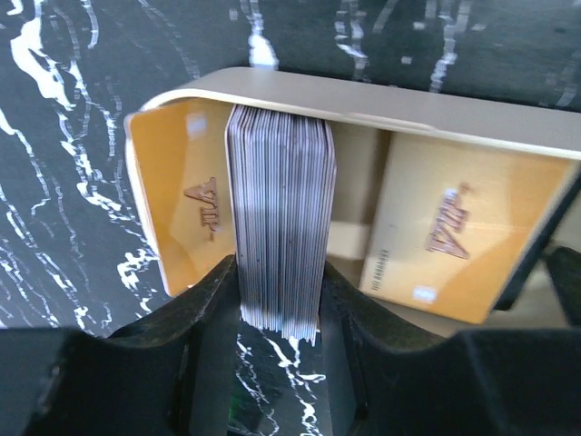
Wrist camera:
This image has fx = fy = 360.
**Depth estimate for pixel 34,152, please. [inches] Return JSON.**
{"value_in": 8.8}

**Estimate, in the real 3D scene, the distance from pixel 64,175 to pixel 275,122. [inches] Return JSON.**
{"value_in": 7.2}

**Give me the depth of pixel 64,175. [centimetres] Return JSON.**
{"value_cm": 22.7}

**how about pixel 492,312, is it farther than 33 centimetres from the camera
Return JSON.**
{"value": false}

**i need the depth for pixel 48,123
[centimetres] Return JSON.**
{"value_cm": 20.4}

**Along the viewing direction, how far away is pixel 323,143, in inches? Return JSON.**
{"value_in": 4.0}

